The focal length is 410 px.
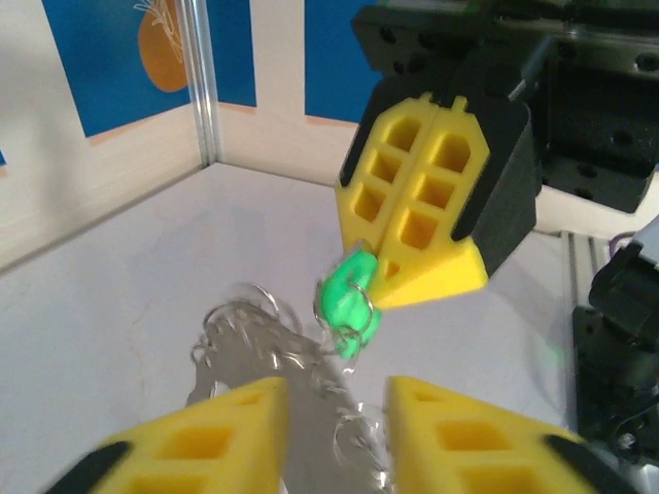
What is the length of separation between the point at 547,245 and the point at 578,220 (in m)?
0.079

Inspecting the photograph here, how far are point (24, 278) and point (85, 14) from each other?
403 mm

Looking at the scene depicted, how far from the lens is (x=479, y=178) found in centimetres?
10.9

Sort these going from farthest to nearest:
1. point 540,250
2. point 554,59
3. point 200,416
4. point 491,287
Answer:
point 540,250 > point 491,287 > point 554,59 > point 200,416

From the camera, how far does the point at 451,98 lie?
117 millimetres

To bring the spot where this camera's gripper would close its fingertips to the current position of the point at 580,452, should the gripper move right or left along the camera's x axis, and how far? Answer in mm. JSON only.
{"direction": "right", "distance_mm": 36}

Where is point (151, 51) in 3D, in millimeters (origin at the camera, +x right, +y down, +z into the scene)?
(-324, -354, 730)

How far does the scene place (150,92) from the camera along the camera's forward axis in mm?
751

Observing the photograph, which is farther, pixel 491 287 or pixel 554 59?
pixel 491 287

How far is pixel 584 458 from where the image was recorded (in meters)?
0.058

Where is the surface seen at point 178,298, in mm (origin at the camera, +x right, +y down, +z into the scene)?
(-196, 68, 524)

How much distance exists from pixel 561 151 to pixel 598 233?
64.0cm

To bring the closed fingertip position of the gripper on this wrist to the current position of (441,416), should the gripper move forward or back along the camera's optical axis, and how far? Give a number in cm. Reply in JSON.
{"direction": "back", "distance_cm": 2.2}

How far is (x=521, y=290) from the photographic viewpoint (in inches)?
21.61

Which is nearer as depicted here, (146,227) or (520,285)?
(520,285)

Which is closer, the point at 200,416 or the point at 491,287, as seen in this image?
the point at 200,416

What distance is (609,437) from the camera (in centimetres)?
36.4

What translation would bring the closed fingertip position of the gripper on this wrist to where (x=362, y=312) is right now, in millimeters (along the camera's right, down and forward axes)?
(9, -14, 32)

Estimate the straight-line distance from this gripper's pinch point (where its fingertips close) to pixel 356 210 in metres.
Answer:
0.061

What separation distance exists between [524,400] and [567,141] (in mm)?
353

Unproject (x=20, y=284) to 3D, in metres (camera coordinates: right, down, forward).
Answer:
(-0.419, 0.052, 0.541)

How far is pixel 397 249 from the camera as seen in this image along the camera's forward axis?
0.397 ft

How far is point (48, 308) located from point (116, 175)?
1.003ft

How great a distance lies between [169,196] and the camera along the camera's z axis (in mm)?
768

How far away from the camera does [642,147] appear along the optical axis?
117mm

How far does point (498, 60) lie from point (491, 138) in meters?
0.023

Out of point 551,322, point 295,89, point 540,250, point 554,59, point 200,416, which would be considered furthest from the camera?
point 295,89
